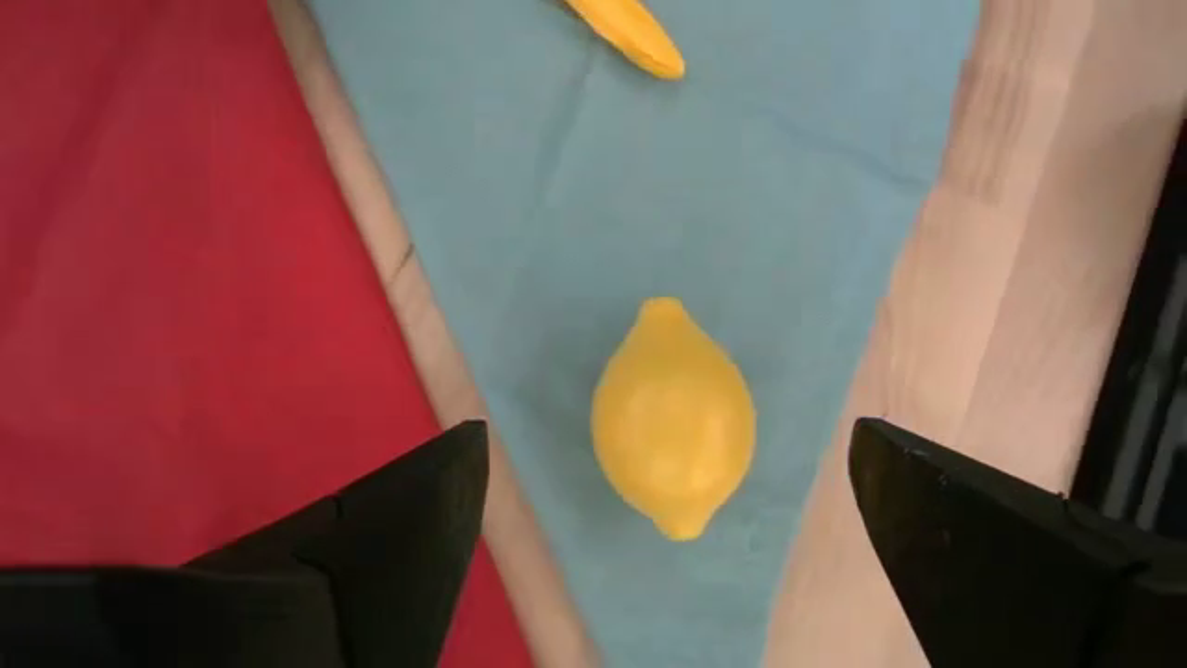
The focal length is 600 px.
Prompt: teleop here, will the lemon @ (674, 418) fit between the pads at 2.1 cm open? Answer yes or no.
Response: no

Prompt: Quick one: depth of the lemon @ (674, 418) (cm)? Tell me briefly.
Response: The lemon @ (674, 418) is at a depth of 14.9 cm.

